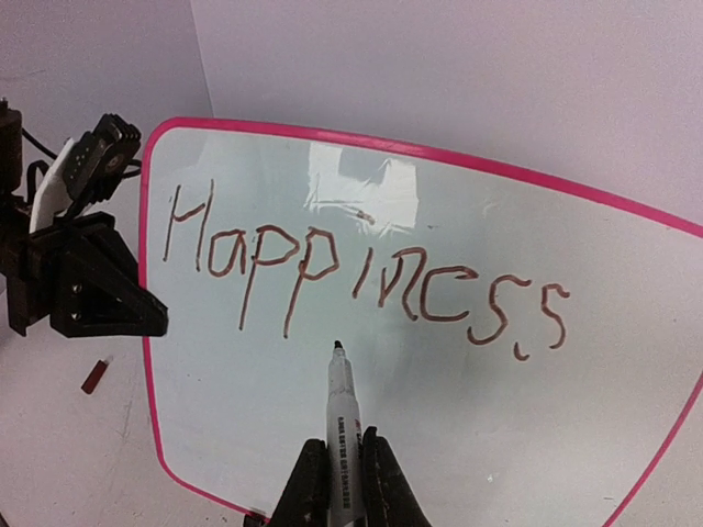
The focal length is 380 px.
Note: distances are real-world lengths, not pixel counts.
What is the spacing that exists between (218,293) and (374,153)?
0.369 ft

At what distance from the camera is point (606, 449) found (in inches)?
6.60

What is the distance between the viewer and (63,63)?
43.0 cm

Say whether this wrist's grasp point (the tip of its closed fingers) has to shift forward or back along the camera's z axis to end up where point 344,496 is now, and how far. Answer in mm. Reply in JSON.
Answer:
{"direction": "back", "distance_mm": 21}

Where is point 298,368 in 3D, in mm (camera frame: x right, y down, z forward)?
(-25, 56, 200)

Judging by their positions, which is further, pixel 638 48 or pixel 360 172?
pixel 638 48

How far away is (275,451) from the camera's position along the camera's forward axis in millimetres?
221

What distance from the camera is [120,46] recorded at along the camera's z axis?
51.4 cm

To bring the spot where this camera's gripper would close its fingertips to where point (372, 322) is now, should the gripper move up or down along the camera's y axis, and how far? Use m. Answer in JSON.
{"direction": "up", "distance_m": 0.023}

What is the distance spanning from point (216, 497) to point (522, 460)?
0.750 ft

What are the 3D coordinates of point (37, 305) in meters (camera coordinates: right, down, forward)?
(-0.192, 0.026, 0.183)

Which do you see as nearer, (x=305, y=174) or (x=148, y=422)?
(x=305, y=174)

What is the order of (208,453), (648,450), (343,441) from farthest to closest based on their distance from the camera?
(208,453) → (648,450) → (343,441)

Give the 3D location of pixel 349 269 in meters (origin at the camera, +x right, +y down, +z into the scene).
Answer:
(0.003, 0.002, 0.179)

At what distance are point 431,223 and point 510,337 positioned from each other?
67 millimetres

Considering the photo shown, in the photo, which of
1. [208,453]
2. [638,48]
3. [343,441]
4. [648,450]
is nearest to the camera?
[343,441]

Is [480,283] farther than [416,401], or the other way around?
[416,401]

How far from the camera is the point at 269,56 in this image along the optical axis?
61.6 cm

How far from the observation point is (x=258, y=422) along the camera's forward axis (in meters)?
0.218

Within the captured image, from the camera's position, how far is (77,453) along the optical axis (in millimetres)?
290

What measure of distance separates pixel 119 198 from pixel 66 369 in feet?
1.053

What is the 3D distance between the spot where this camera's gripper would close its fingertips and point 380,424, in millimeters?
111

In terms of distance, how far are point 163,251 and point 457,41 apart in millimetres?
466

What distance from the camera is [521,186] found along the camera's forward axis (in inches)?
5.91

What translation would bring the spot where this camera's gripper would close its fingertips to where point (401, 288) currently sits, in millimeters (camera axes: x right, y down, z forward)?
(25, -40, 81)

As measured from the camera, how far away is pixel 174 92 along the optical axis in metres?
0.677
